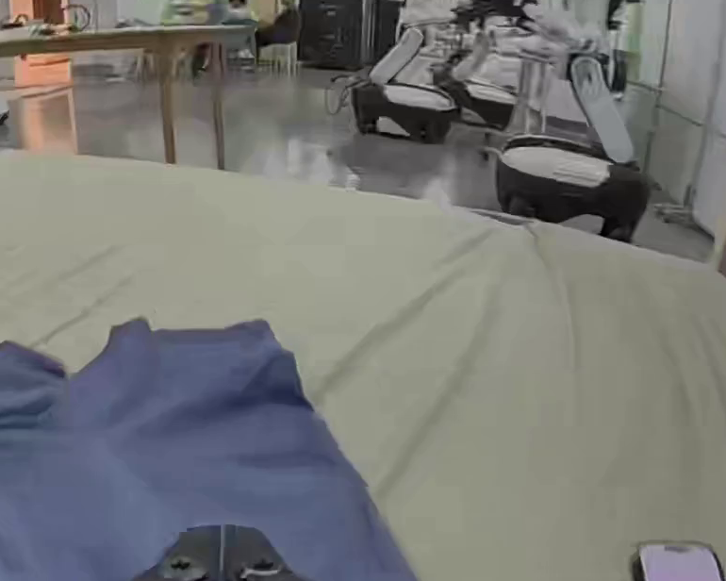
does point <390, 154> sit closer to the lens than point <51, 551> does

No.

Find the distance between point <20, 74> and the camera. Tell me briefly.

Estimated at 19.6 ft.

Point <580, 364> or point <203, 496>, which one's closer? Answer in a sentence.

The closer one is point <203, 496>.

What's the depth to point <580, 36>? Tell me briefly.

Somewhere near 6.3 ft.

